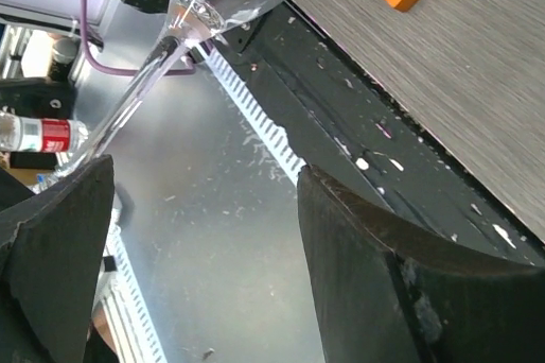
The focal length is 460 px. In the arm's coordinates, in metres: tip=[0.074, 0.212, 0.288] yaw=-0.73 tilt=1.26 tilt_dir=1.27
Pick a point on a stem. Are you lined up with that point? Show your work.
Stem: at (170, 49)
Spot straight below the gripper: (523, 182)
Offset right in the image ~ -0.031 m
Offset up in the image ~ 0.048 m
Image right, in the arm's axes = (cos(yaw), sin(yaw)) = (cos(-0.73), sin(-0.73)) = (0.745, -0.667)
Image up, in the arm's axes = (-sin(yaw), cos(yaw)) = (0.667, 0.745)
Move = offset right * image right + offset up * image up = -0.031 * (0.745, -0.667) + 0.048 * (0.667, 0.745) = (0.009, 0.056) m
Goal = tip + move = (0.074, 0.212) + (0.009, 0.056) = (0.083, 0.268) m
Length of the move = sqrt(0.009**2 + 0.056**2) = 0.057 m
Lined up (within 0.02 m)? 0.057 >= 0.02, so no
